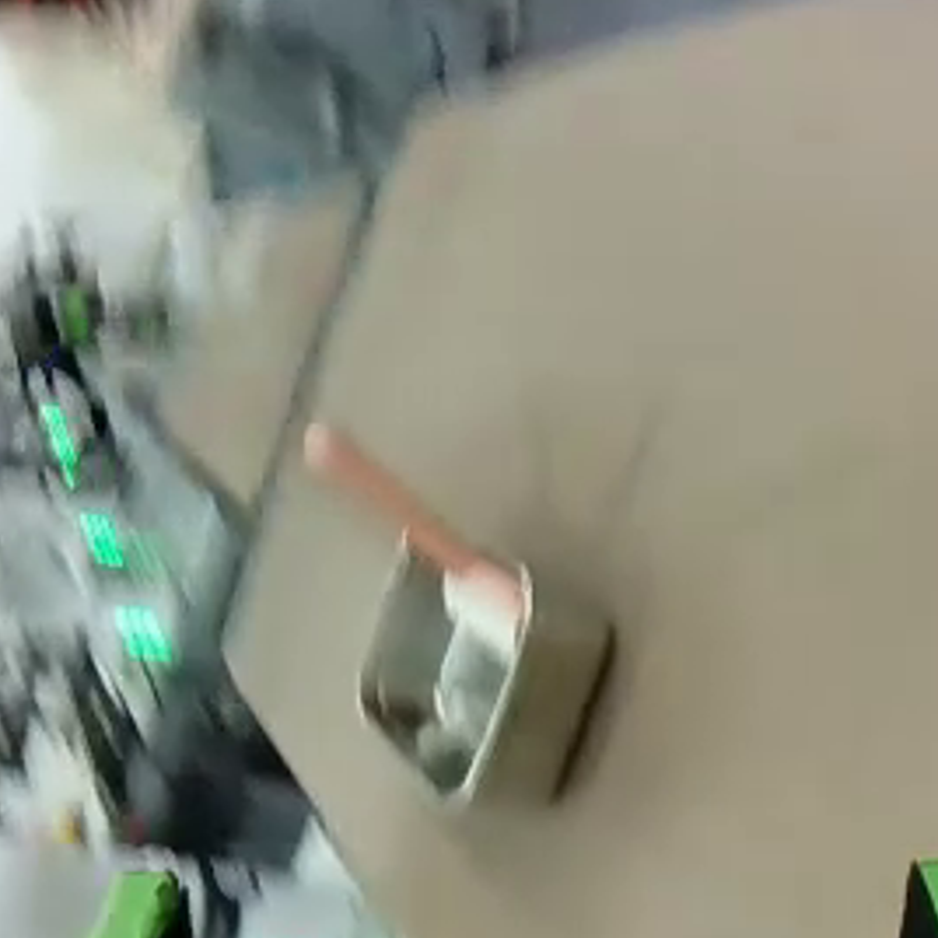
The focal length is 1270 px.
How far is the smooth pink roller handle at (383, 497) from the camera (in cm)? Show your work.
Physical size: about 13.8 cm
Endpoints: (305, 435), (524, 610)
Apparent size = sqrt((524 - 305)^2 + (610 - 435)^2) = 280 px
Depth = focal length * physical size / apparent size = 1270 * 13.8 / 280 = 62.6 cm
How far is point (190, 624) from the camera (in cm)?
207.4
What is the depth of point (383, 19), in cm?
177.6
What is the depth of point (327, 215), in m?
2.129
